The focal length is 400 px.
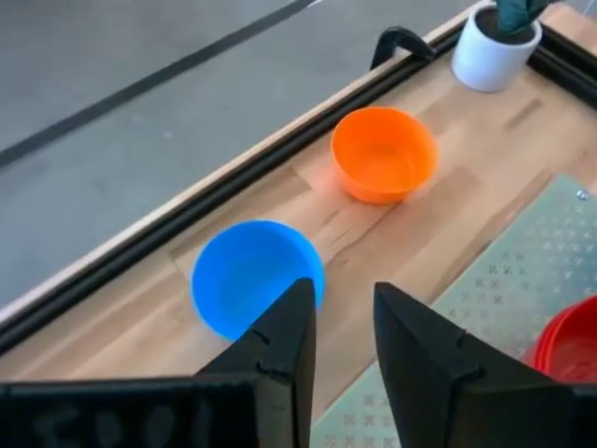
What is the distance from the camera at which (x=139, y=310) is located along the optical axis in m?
0.40

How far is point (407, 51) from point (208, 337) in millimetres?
470

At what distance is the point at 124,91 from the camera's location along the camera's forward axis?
5.597 ft

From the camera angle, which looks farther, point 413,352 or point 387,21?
point 387,21

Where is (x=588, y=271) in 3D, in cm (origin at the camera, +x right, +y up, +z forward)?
(21.2, -3.5, 28.4)

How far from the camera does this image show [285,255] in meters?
0.41

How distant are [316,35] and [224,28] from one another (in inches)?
17.27

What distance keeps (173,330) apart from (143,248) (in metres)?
0.09

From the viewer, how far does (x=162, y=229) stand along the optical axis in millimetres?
426

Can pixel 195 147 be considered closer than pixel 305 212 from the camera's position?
No

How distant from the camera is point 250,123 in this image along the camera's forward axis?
5.366 feet

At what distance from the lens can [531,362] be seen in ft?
0.69

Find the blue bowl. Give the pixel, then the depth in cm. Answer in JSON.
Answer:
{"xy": [249, 274], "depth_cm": 41.4}

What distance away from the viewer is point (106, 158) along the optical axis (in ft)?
5.05

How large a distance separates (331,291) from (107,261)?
0.745 feet

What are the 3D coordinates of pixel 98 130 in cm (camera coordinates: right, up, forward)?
(-78.2, 36.9, 160.5)

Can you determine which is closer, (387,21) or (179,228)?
(179,228)

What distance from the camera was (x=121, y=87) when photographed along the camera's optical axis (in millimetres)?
1717
